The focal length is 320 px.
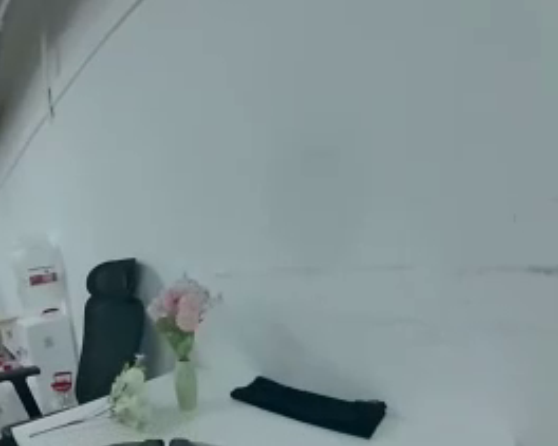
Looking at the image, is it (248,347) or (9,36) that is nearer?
(248,347)

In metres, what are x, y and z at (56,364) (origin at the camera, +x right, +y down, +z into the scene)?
(-1.293, 0.826, 1.448)

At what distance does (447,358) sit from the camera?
60.4cm

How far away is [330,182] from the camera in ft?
2.45

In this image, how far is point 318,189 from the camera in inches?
30.07

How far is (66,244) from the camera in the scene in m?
1.58

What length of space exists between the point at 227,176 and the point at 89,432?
0.76m

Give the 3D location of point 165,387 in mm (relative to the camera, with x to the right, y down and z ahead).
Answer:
(-303, 470, 789)

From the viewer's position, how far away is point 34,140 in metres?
1.85

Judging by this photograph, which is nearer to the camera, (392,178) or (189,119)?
(392,178)

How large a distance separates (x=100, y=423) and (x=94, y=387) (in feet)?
1.92

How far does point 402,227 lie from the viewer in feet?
2.18

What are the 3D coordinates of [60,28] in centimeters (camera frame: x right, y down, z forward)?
(-123.4, -130.0, 159.1)

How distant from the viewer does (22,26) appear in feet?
6.73

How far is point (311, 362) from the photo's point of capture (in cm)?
76.2

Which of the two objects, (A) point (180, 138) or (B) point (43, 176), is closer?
(A) point (180, 138)

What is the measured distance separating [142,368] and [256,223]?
18.65 inches

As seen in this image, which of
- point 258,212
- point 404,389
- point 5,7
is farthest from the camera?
point 5,7

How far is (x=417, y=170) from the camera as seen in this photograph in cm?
65.0

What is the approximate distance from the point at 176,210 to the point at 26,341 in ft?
4.30

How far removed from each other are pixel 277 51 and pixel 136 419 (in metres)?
0.94

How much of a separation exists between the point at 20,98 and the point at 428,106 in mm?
2912

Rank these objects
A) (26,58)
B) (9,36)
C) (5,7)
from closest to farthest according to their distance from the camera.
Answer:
(5,7)
(26,58)
(9,36)
